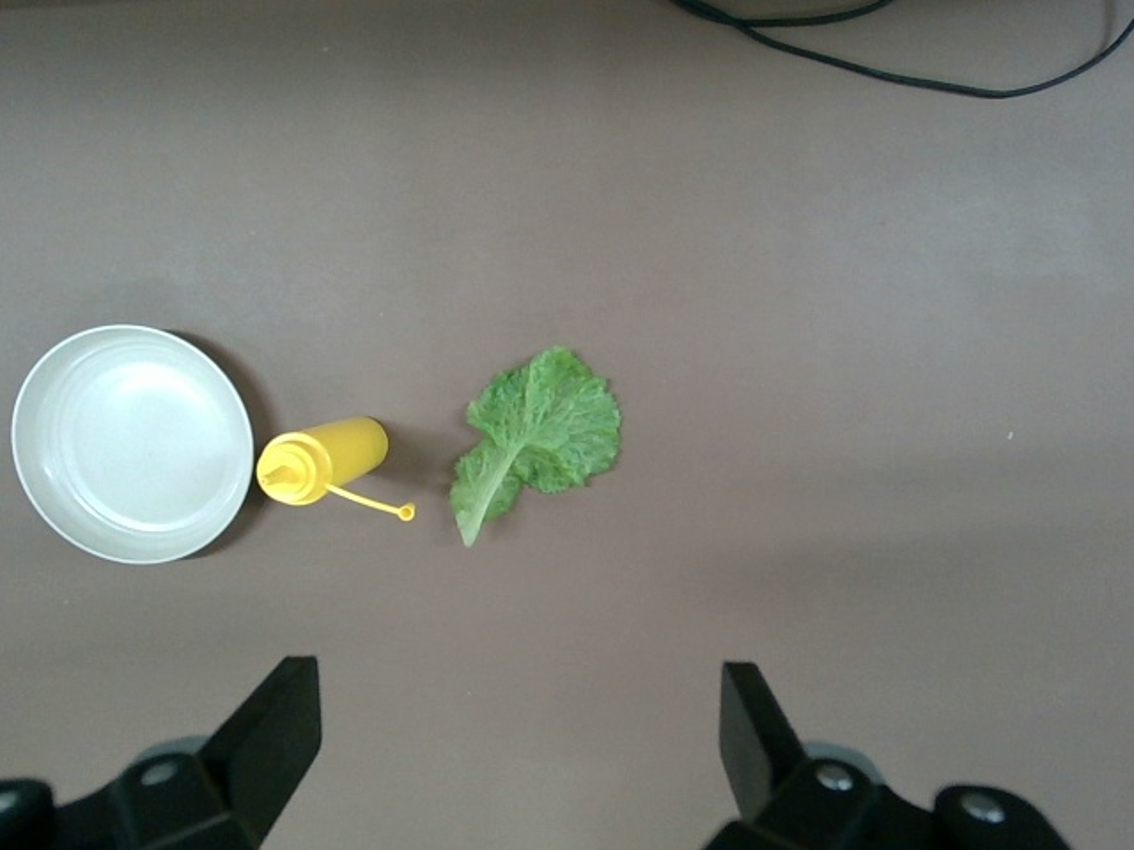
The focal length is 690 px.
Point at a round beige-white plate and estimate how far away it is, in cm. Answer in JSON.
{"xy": [132, 432], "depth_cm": 57.4}
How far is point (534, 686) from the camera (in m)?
0.603
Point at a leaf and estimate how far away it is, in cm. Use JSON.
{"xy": [550, 417], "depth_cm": 55.7}
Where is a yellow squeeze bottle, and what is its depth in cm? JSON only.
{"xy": [305, 464], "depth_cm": 43.2}
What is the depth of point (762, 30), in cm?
53.7
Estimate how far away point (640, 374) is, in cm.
57.1
